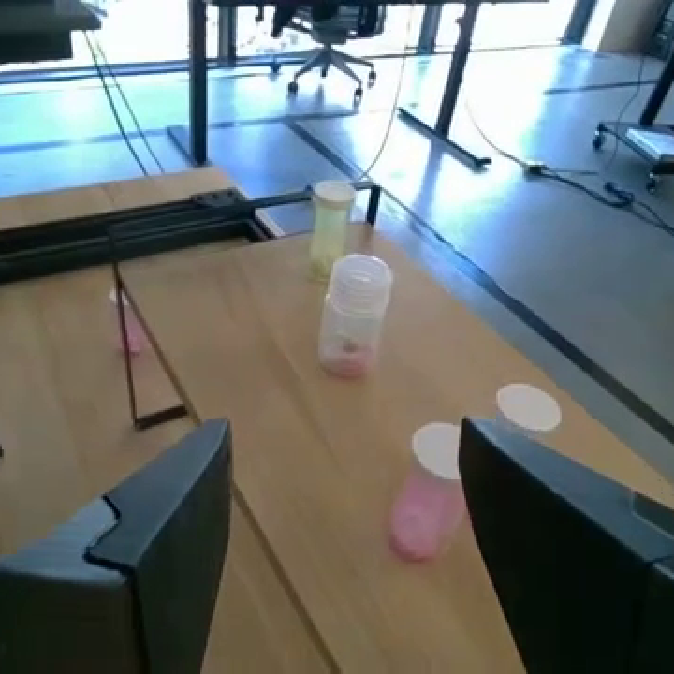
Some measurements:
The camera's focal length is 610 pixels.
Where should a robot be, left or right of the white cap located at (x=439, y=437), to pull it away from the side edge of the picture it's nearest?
left

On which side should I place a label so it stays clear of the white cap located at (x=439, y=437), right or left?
left

